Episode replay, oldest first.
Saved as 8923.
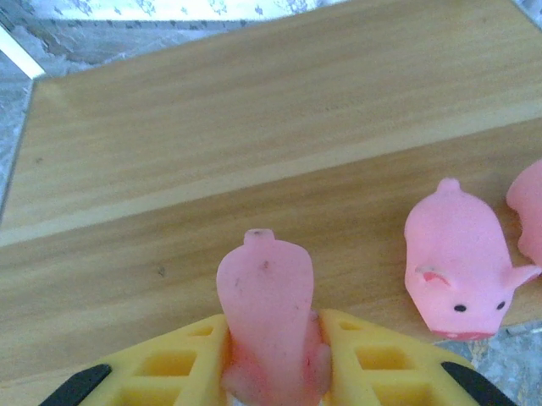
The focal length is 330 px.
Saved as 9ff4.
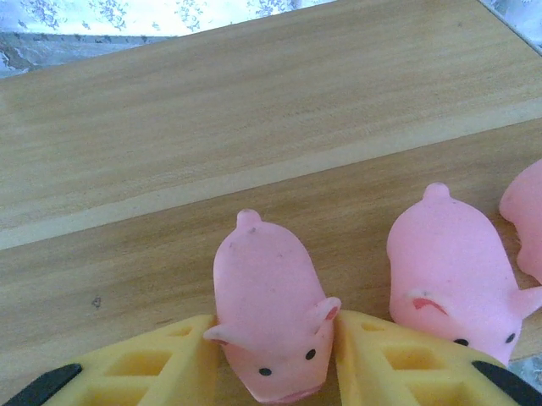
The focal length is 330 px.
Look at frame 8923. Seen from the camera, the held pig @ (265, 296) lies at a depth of 75 millimeters.
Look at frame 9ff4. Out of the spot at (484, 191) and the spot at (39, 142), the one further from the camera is the spot at (39, 142).
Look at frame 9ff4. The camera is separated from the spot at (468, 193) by 118 millimeters.
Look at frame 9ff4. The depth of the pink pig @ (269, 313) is 74 millimeters.
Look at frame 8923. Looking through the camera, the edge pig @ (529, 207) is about 111 millimeters away.
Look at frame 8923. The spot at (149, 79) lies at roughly 197 millimeters from the camera.
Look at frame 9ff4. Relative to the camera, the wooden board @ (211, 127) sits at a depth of 150 millimeters.
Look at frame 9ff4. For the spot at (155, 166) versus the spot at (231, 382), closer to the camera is the spot at (231, 382).
